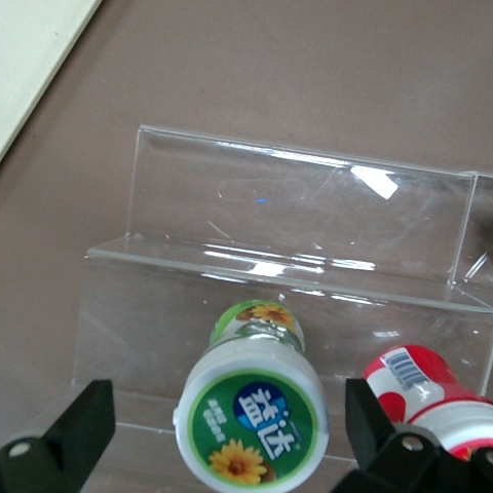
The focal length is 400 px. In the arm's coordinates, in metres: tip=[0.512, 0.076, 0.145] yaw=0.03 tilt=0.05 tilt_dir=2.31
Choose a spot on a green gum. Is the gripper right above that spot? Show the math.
Green gum: at (251, 408)
Spot straight below the gripper: (233, 382)
Offset right in the picture ≈ 0.008 m
Offset up in the picture ≈ 0.000 m
Picture right, in the arm's axes = (cos(yaw), sin(yaw)) = (cos(0.03), sin(0.03)) = (1.000, 0.030)
Picture up, in the arm's axes = (-sin(yaw), cos(yaw)) = (-0.030, 1.000)
Move = offset right * picture right + offset up * picture up = 0.008 * (1.000, 0.030) + 0.000 * (-0.030, 1.000) = (0.008, 0.000) m
Goal = tip + move = (0.512, 0.076) + (0.008, 0.000) = (0.520, 0.076) m
Length of the move = sqrt(0.008^2 + 0.000^2) = 0.008 m
Lined up (within 0.02 m)? 0.008 < 0.02, so yes
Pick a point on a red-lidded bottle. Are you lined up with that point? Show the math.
Red-lidded bottle: at (437, 395)
Spot straight below the gripper: (233, 382)
Offset right in the picture ≈ 0.083 m
Offset up in the picture ≈ -0.010 m
Picture right, in the arm's axes = (cos(yaw), sin(yaw)) = (cos(0.03), sin(0.03)) = (1.000, 0.030)
Picture up, in the arm's axes = (-sin(yaw), cos(yaw)) = (-0.030, 1.000)
Move = offset right * picture right + offset up * picture up = 0.083 * (1.000, 0.030) + (-0.010) * (-0.030, 1.000) = (0.083, -0.008) m
Goal = tip + move = (0.512, 0.076) + (0.083, -0.008) = (0.595, 0.068) m
Length of the move = sqrt(0.083^2 + (-0.008)^2) = 0.083 m
Lined up (within 0.02 m)? 0.083 >= 0.02, so no
